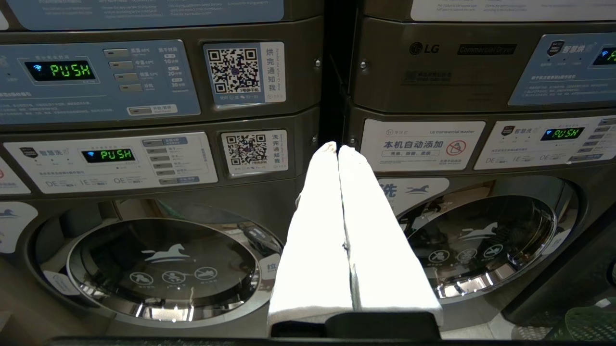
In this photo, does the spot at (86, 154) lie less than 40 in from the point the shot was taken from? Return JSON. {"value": true}
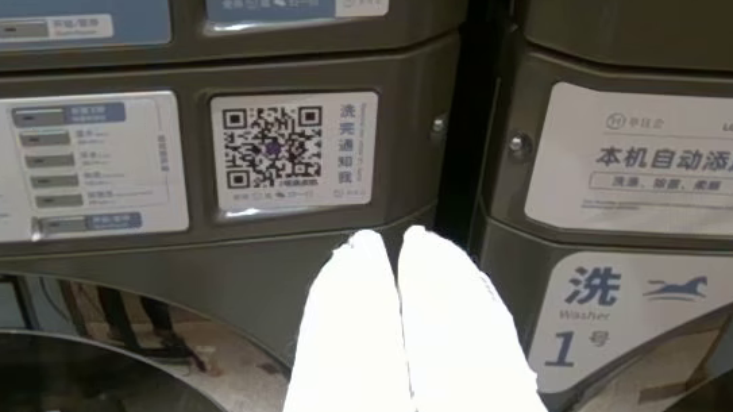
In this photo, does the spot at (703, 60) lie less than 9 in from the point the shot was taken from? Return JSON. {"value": false}
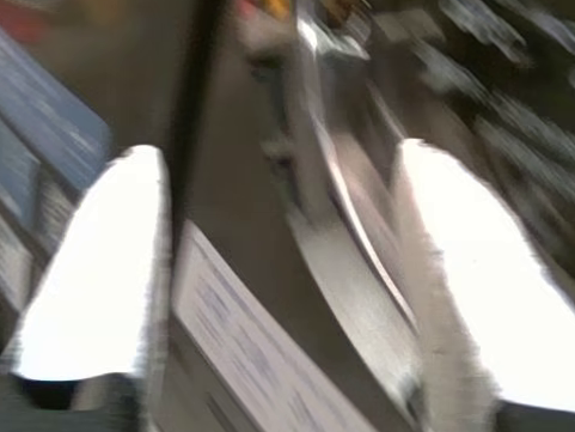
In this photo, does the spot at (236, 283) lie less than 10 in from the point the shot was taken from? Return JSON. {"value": false}
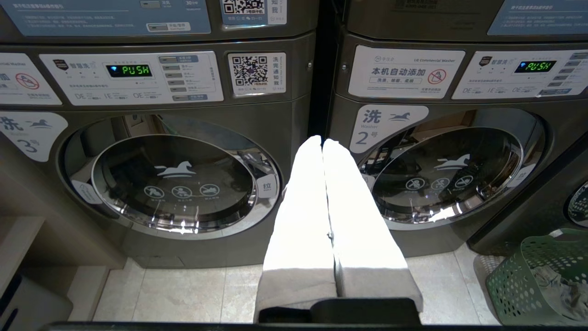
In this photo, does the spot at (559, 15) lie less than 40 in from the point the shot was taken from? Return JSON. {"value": true}
